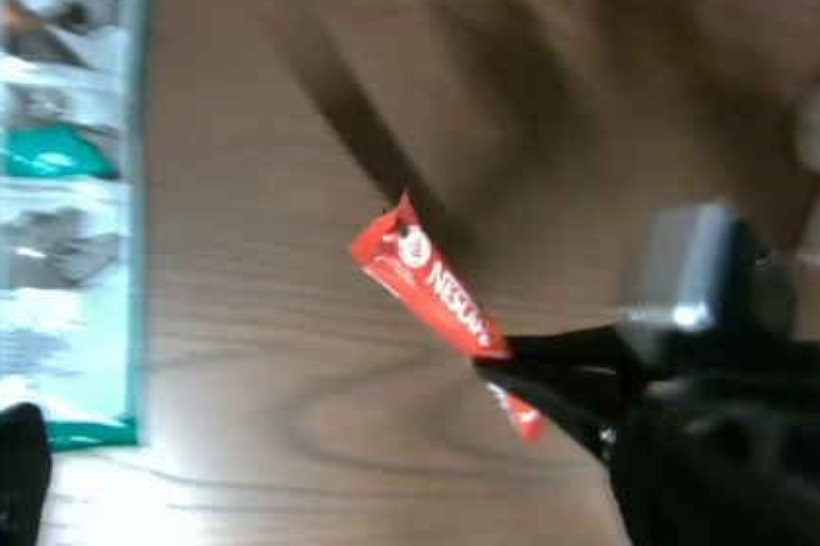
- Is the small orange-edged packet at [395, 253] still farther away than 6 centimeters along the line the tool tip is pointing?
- yes
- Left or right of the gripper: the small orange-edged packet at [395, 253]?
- right
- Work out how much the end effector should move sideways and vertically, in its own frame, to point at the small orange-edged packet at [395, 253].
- right by 2.5 centimeters, then down by 3.8 centimeters
